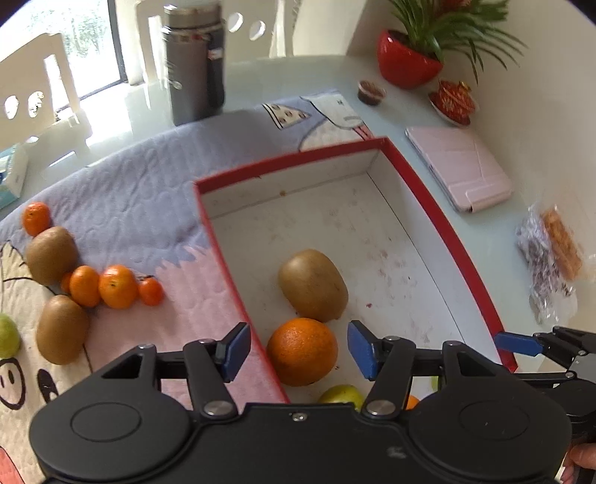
the pig-print blanket at [142, 209] depth value (cm): 27
point [342, 56] depth value (cm): 53
the mandarins at [117, 286] depth value (cm): 21
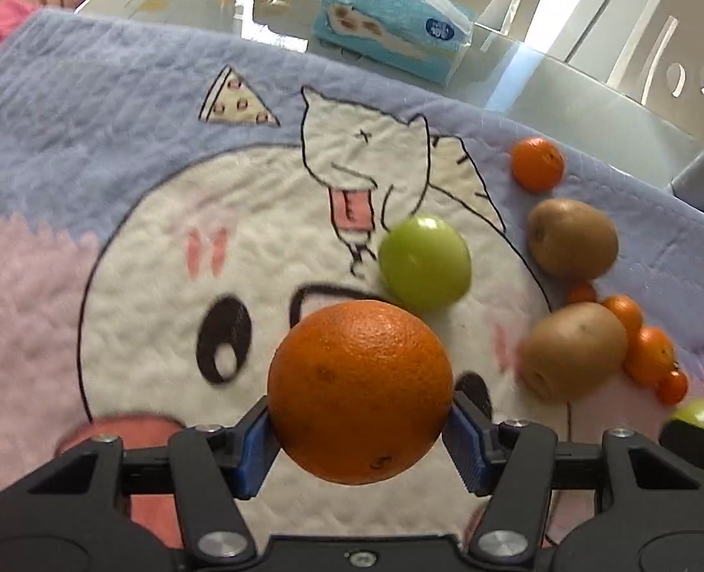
the blue tissue pack at [392, 24] depth value (cm): 37
the cartoon blanket at [39, 239] depth value (cm): 23
point [515, 453] depth value (cm): 9
